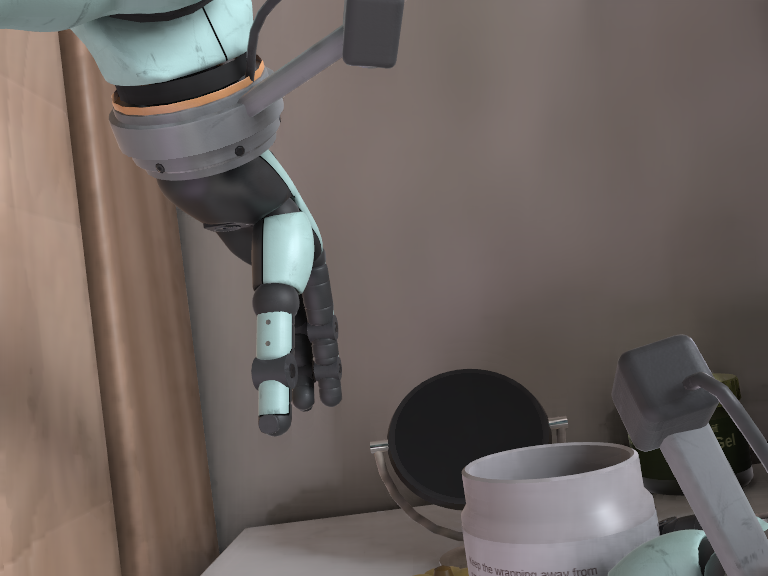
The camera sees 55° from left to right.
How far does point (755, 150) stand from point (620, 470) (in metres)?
0.51

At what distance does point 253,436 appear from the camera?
0.70m

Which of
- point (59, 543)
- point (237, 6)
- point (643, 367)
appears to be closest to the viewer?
point (643, 367)

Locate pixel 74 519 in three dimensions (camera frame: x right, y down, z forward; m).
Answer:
(-0.198, 0.148, 0.470)

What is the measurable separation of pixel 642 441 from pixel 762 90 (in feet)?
2.05

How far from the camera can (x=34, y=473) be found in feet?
1.43

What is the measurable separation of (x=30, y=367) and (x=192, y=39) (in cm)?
27.6

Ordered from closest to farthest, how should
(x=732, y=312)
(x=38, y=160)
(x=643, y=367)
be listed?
1. (x=643, y=367)
2. (x=38, y=160)
3. (x=732, y=312)

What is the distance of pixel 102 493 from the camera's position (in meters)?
0.51

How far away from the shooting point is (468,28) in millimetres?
704

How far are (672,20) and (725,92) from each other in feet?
0.28

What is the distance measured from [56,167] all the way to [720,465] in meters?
0.48

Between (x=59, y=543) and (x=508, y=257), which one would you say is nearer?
(x=59, y=543)

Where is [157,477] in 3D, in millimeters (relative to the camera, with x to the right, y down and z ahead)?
(-176, 148, 572)

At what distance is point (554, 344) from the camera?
2.238ft

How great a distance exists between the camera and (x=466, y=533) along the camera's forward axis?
30.3cm

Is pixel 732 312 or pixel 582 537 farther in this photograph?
pixel 732 312

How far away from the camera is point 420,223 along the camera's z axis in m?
0.70

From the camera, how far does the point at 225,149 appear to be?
26.8 cm

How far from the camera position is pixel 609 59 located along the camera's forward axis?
0.69 metres

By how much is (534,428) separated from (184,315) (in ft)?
1.17

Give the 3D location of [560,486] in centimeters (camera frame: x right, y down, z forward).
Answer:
(6.6, 7.5, 27.6)
